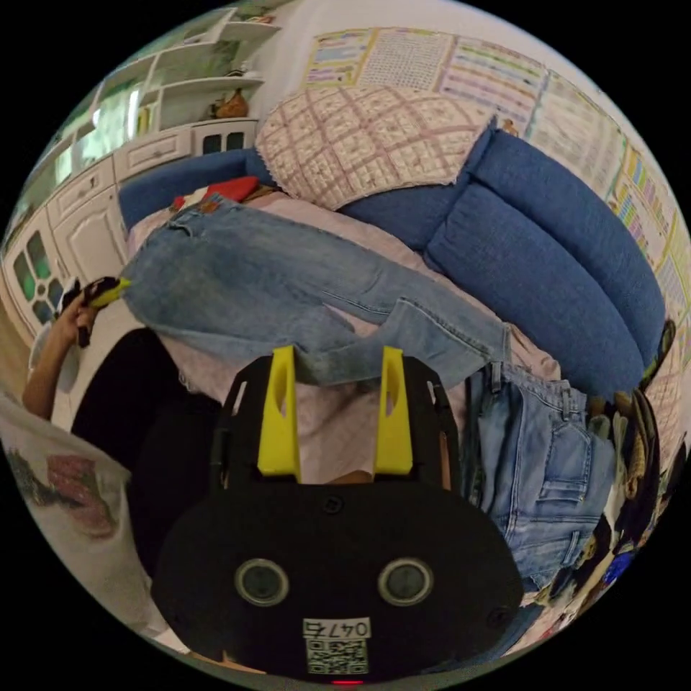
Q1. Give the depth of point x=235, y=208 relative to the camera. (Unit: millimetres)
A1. About 630 mm.

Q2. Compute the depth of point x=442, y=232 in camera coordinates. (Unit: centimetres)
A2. Around 59.3 cm.

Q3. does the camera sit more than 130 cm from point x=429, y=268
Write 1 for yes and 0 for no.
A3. 0

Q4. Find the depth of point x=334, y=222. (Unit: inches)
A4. 26.9 in or so.

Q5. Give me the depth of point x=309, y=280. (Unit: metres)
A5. Close to 0.485 m.

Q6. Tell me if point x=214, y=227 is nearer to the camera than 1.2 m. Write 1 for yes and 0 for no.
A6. 1

